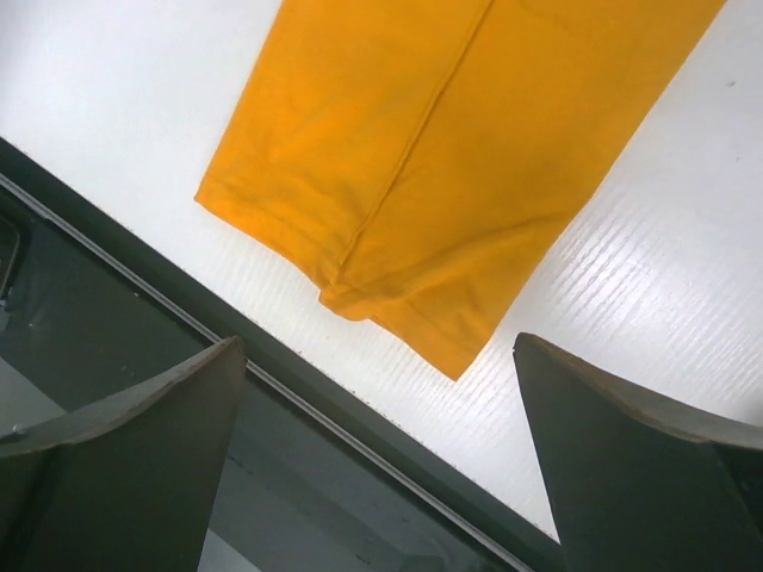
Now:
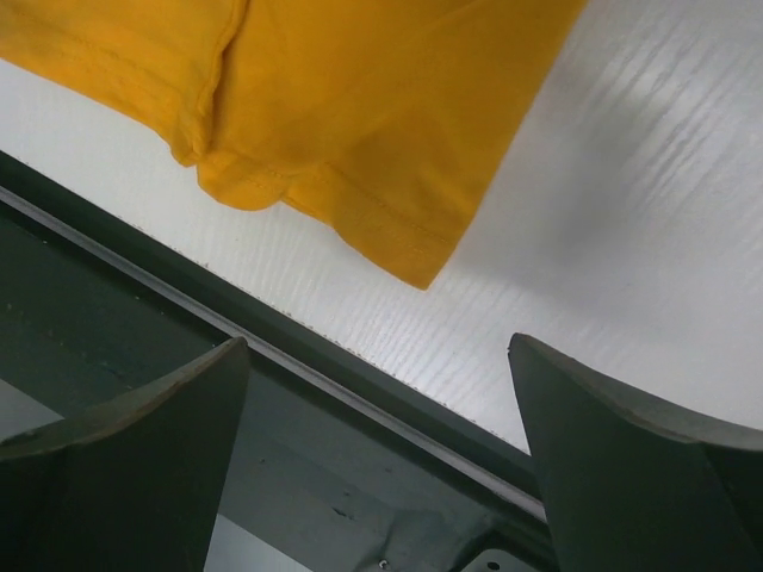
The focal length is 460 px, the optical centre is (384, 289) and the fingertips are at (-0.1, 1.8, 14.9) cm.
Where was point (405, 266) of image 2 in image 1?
[445, 365]
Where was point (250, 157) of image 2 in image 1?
[359, 290]
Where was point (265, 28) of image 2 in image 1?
[383, 222]
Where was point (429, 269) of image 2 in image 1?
[460, 368]
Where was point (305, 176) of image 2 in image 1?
[390, 306]
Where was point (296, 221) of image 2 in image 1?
[375, 331]
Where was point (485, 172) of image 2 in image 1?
[497, 316]
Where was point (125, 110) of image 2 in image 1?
[279, 250]
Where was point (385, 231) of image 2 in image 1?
[436, 343]
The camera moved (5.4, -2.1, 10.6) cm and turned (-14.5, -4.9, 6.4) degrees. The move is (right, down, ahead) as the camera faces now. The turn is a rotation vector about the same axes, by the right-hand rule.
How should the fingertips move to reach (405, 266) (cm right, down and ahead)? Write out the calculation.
In image 1: (445, 365)
Lens distortion: small
Without the rotation = (445, 365) rotated by (14.5, 4.9, -6.4) degrees = (487, 239)
Parallax in x = 487 − 405 = 82 px
Pixels from centre = 487 − 384 = 103 px
Depth = (focal length × move right − pixels from centre × move ahead) ÷ parallax = (460 × 5.4 − 103 × 10.6) ÷ 82 = (2484 − 1091.8) ÷ 82 = 1392.2 ÷ 82 = 17.0 cm
Right of the camera = (x − centre x) × depth ÷ focal length = (405 − 384) × 17.0 ÷ 460 = 0.8 cm
Down from the camera = (y − centre y) × depth ÷ focal length = (266 − 289) × 17.0 ÷ 460 = -0.8 cm
From the fingertips = (right, down, depth) − fingertips = (0.8, -0.8, 17.0) − (-0.1, 1.8, 14.9) = (0.9, -2.6, 2.1) cm
Between the fingers? no
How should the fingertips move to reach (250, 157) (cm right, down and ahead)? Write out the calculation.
In image 1: (359, 290)
Lens distortion: small
Without the rotation = (359, 290) rotated by (14.5, 4.9, -6.4) degrees = (392, 172)
Parallax in x = 392 − 250 = 142 px
Pixels from centre = 392 − 384 = 8 px
Depth = (focal length × move right − pixels from centre × move ahead) ÷ parallax = (460 × 5.4 − 8 × 10.6) ÷ 142 = (2484 − 84.8) ÷ 142 = 2399.2 ÷ 142 = 16.9 cm
Right of the camera = (x − centre x) × depth ÷ focal length = (250 − 384) × 16.9 ÷ 460 = -4.9 cm
Down from the camera = (y − centre y) × depth ÷ focal length = (157 − 289) × 16.9 ÷ 460 = -4.8 cm
From the fingertips = (right, down, depth) − fingertips = (-4.9, -4.8, 16.9) − (-0.1, 1.8, 14.9) = (-4.8, -6.6, 2.0) cm
Between the fingers? no
